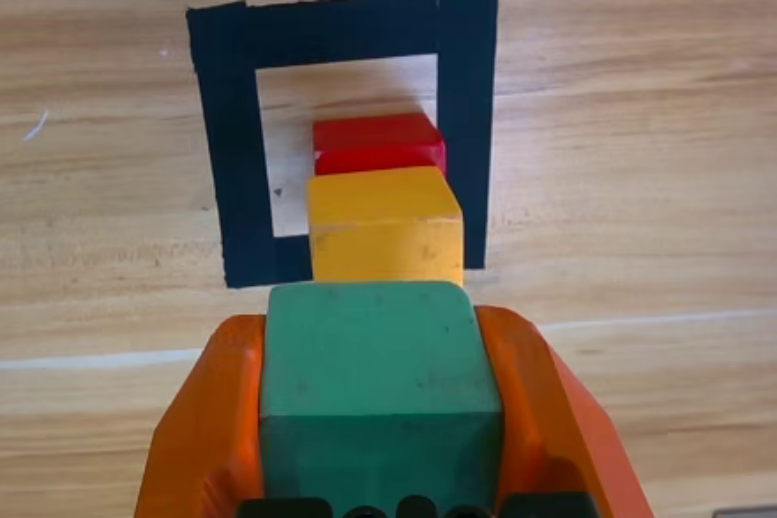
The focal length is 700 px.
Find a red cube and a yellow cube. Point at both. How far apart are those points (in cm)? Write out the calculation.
Red cube: pixel (377, 145), depth: about 21.2 cm
Yellow cube: pixel (380, 228), depth: about 18.2 cm
Gap in the image plane: about 2.8 cm
Depth gap = 21.2 - 18.2 = 3.0 cm
Straight-line distance = sqrt(gap in the image plane^2 + depth gap^2) = sqrt(2.8^2 + 3.0^2) = 4.1 cm
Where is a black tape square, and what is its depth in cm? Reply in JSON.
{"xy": [226, 135], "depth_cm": 24.7}
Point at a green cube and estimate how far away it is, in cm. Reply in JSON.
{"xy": [380, 370], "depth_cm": 11.5}
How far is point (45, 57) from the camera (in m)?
0.233
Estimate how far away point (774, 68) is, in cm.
24.0
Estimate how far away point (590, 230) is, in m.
0.268
